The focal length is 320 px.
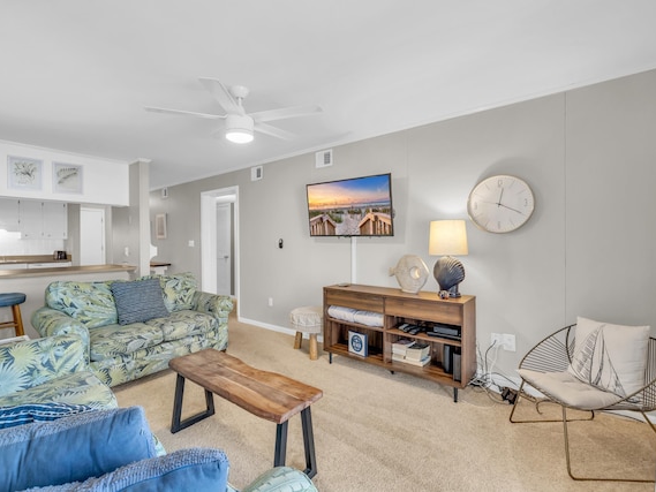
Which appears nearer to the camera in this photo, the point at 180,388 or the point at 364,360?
the point at 180,388

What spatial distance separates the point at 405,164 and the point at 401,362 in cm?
190

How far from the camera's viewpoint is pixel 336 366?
3214 mm

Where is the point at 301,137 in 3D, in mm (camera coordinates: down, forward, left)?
(-1204, 3583, 305)

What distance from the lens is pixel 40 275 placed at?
339 centimetres

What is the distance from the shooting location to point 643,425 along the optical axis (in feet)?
7.42

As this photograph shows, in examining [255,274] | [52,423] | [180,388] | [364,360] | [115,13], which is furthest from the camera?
[255,274]

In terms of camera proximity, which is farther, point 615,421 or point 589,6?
point 615,421

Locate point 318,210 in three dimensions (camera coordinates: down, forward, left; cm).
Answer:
(-42, 380, 12)

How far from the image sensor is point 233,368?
6.68 ft

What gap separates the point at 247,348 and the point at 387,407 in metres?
1.86

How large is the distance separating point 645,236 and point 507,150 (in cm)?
108

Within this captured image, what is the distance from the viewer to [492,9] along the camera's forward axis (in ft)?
5.52

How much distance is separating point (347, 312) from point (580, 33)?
2.57m

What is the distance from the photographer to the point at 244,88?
2328 mm

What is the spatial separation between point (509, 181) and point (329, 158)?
1.92 metres

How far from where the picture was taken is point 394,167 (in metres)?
3.36

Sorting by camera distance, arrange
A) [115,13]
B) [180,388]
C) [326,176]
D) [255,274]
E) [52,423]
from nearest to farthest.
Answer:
[52,423], [115,13], [180,388], [326,176], [255,274]

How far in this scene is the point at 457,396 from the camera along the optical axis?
259cm

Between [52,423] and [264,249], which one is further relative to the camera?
[264,249]

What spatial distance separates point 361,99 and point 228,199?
14.7 feet

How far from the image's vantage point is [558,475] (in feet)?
5.89

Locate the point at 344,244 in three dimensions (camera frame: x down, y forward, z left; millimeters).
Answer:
(-13, 3753, -175)
